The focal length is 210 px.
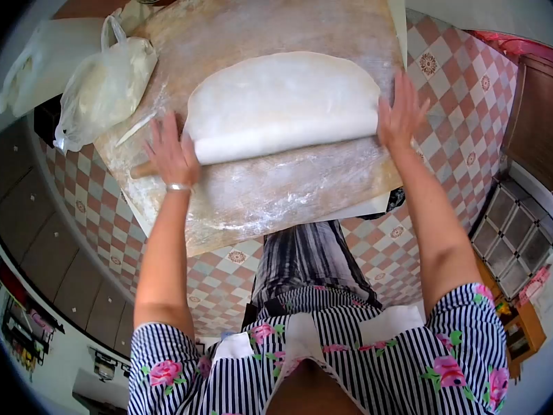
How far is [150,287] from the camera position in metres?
0.271

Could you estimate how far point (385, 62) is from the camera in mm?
314

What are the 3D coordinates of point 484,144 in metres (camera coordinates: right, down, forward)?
(1.598, -0.464, 0.982)

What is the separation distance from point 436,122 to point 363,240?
3.171 feet

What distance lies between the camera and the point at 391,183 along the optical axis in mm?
495

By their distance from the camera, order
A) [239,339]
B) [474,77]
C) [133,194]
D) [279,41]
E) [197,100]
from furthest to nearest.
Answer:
[474,77]
[133,194]
[197,100]
[279,41]
[239,339]

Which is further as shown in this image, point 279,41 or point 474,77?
point 474,77

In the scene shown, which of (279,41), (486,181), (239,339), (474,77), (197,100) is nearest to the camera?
(239,339)

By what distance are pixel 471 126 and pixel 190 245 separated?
5.707ft

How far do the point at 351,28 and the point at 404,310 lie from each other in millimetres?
472

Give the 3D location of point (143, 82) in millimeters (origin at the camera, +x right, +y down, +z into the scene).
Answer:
(-264, -233, 297)

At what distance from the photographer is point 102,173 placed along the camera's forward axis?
0.979m

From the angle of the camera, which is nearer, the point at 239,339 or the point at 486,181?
the point at 239,339

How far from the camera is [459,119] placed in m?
0.893

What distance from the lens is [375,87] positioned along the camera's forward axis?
13.22 inches

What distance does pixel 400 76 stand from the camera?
30.6 cm

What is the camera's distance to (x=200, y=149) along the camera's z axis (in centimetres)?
39.8

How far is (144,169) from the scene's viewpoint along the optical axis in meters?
0.381

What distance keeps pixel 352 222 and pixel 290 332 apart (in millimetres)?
1209

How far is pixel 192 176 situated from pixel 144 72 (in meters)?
0.231

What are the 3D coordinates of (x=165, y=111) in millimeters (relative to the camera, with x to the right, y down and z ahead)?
(-225, -185, 348)

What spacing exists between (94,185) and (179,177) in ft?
3.719

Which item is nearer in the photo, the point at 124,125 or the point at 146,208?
the point at 124,125
